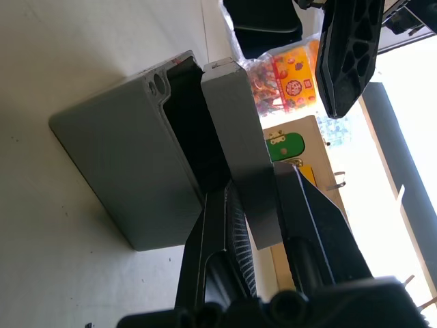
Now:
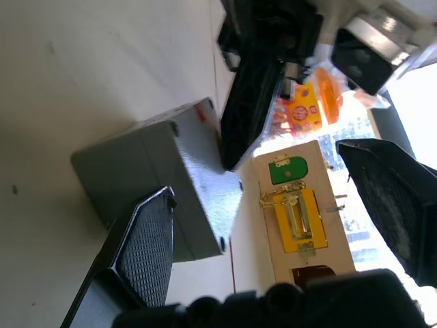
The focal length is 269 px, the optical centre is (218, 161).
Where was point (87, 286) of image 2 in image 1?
on the gripper
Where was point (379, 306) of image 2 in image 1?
on the gripper
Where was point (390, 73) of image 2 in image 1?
out of view
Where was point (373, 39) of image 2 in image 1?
out of view
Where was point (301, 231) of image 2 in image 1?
hidden
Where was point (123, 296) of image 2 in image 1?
on the gripper
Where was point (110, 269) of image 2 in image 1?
on the gripper
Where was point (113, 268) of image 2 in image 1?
on the gripper
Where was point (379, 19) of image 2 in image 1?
out of view
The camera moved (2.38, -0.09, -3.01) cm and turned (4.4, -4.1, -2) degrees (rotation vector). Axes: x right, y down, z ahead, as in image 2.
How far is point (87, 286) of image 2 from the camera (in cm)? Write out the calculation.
Same point in image 1: it moves with the camera, so can't triangulate
Depth ≈ 5.9 cm
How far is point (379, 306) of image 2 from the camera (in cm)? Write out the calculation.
Same point in image 1: it moves with the camera, so can't triangulate
Depth ≈ 4.4 cm
